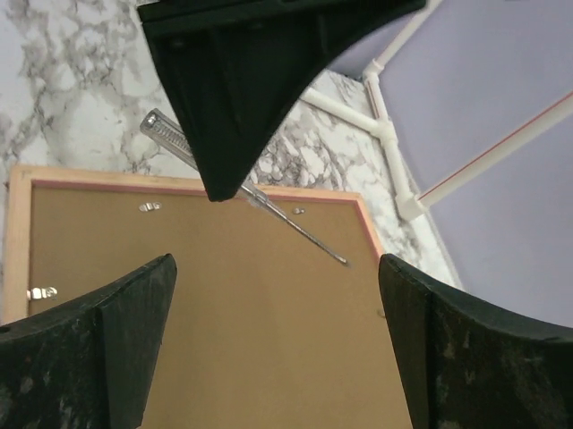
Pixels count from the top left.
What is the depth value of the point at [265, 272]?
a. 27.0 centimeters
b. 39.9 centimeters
b

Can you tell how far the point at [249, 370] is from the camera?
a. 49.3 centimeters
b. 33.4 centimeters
b

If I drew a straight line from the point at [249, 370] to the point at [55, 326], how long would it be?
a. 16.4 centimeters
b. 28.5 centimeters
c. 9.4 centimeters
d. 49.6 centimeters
b

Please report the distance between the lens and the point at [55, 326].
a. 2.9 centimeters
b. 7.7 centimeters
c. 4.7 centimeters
b

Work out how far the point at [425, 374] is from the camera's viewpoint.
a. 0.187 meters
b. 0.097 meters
b

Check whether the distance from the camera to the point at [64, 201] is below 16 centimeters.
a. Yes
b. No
b

